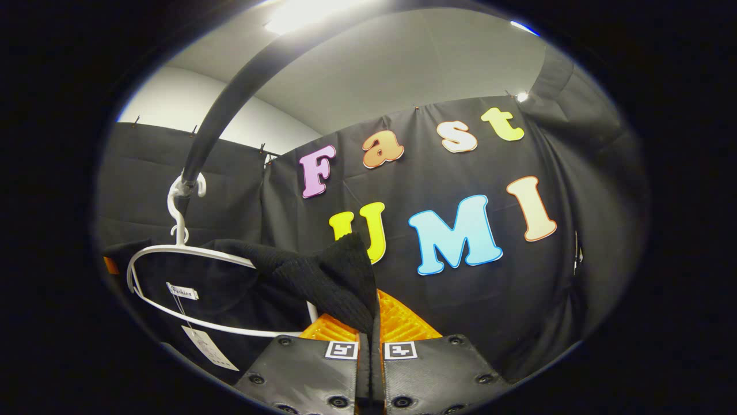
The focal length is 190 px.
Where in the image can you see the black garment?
(322, 282)

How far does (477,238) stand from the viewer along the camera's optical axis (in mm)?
634

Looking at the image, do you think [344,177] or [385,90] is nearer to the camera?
[344,177]

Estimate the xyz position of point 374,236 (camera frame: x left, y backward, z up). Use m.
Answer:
(-0.017, -0.820, -0.124)

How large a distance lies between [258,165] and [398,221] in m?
1.230

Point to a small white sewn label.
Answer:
(182, 291)

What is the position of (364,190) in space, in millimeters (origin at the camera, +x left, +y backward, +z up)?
(29, -910, 118)

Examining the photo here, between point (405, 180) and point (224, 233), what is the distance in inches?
49.10

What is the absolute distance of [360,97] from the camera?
2085 millimetres

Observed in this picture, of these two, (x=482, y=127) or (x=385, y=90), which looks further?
(x=385, y=90)

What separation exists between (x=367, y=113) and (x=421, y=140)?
6.758ft

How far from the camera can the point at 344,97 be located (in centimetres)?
208.9

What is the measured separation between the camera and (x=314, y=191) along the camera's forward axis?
40.89 inches

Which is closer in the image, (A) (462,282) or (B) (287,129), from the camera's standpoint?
(A) (462,282)

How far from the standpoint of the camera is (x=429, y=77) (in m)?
1.624

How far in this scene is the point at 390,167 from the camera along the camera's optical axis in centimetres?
89.2

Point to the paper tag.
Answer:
[209,349]

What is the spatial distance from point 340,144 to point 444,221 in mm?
786

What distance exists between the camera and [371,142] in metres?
0.983

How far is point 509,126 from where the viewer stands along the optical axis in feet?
2.170
